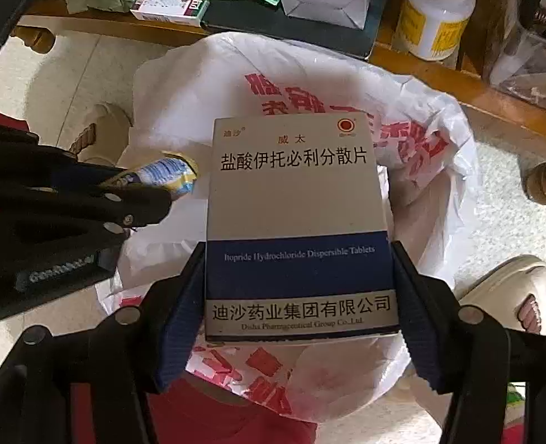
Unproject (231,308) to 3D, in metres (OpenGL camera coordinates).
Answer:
(-0.013, -0.027, -0.104)

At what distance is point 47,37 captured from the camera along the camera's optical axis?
1.705 feet

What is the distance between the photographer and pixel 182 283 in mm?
97

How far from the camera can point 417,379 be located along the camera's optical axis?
0.33m

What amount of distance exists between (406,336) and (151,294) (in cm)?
7.3

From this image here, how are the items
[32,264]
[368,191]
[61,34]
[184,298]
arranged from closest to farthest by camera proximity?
1. [32,264]
2. [184,298]
3. [368,191]
4. [61,34]

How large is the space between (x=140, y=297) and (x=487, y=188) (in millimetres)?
405

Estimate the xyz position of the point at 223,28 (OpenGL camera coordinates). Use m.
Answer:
(-0.045, 0.160, -0.254)

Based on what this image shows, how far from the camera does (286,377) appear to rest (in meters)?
0.22

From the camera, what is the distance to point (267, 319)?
102 mm

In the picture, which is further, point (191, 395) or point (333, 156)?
point (191, 395)

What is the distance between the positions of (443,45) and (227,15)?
179mm

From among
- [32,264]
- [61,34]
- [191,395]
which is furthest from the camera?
[61,34]

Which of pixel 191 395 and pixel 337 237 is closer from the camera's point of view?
pixel 337 237

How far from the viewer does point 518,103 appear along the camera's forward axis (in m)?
0.21

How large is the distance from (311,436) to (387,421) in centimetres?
11.7

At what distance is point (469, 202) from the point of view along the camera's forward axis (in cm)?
17.5

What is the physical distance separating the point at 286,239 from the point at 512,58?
8.12 inches

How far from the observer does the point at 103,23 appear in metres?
0.31

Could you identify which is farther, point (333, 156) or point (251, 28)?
point (251, 28)

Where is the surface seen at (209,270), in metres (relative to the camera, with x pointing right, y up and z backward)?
(-0.020, -0.016, -0.109)

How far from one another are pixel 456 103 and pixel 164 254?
26.2cm

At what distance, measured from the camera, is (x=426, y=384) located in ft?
1.00
